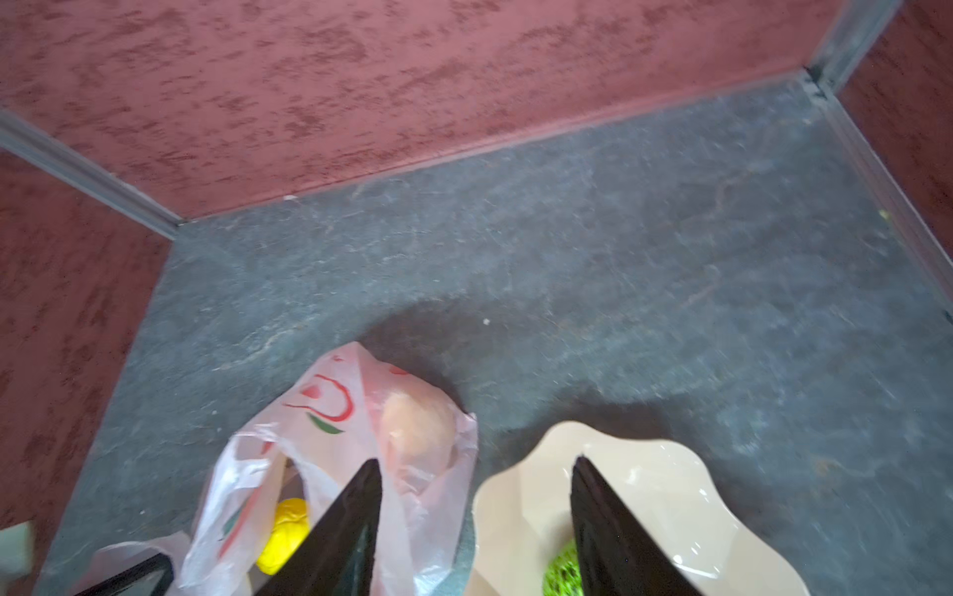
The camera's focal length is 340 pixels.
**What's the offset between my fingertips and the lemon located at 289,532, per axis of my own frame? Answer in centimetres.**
left by 17.4 cm, then down by 25.9 cm, then forward by 13.3 cm

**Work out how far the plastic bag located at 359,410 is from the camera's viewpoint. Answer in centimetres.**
approximately 27.4 cm

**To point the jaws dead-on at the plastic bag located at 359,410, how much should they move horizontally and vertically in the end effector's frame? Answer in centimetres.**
left by 8.8 cm, then down by 11.8 cm

